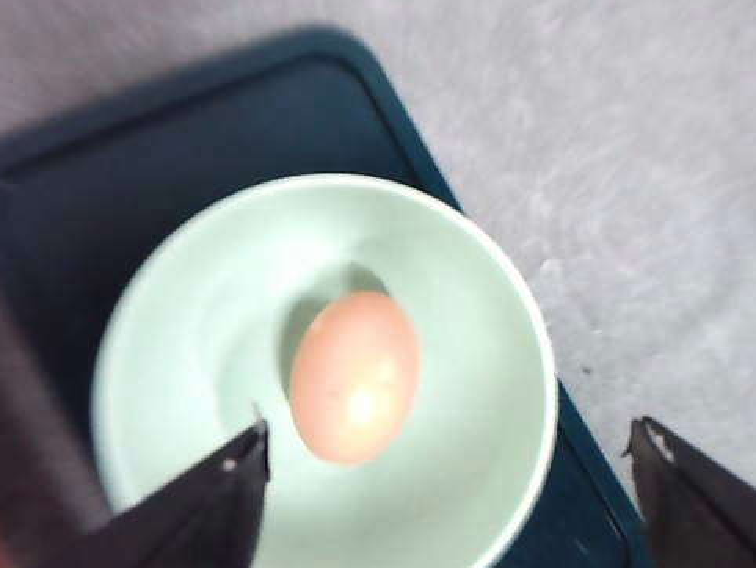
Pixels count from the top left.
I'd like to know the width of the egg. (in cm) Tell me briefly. Around 4.4 centimetres across.
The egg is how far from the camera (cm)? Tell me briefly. I'd estimate 25.5 centimetres.
